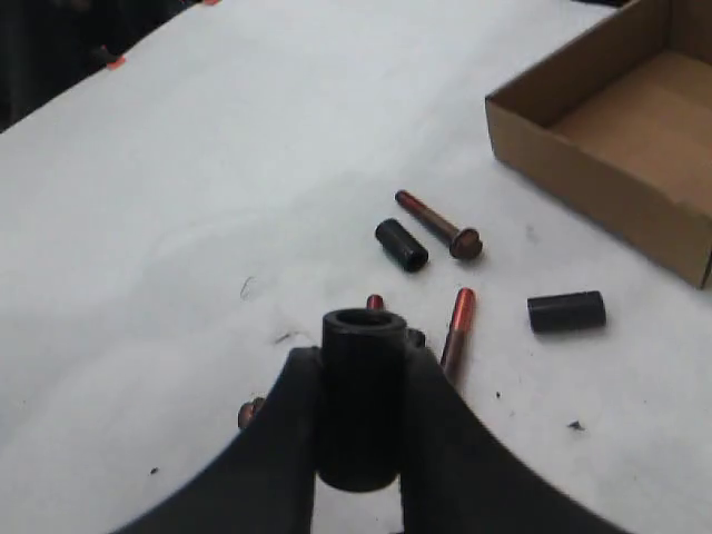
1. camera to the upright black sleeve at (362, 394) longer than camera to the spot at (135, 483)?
no
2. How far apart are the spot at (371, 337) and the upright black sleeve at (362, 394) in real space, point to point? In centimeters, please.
Roughly 1.1 centimeters.
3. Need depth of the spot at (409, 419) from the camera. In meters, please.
That's 0.091 meters.
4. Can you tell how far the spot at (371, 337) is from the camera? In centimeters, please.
Close to 10.3 centimeters.
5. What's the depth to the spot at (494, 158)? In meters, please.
Around 0.365 meters.
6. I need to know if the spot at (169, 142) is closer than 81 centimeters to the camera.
yes
